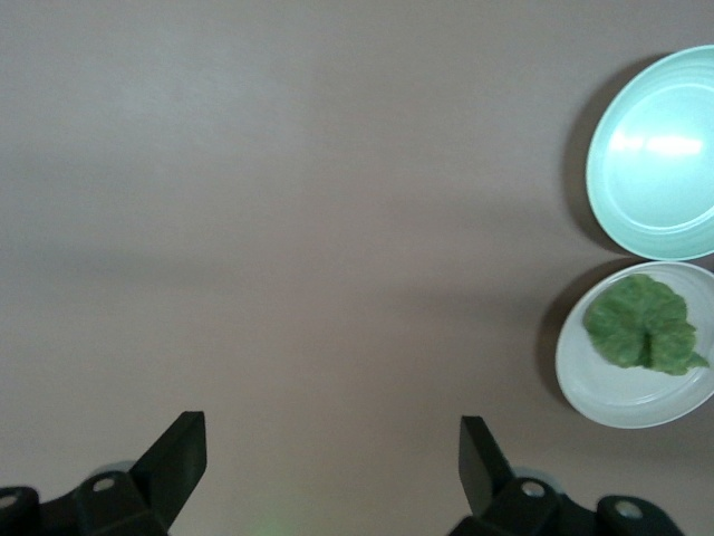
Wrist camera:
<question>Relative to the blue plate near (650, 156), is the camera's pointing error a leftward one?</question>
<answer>yes</answer>
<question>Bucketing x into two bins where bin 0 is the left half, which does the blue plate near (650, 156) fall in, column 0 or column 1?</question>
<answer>column 1</answer>
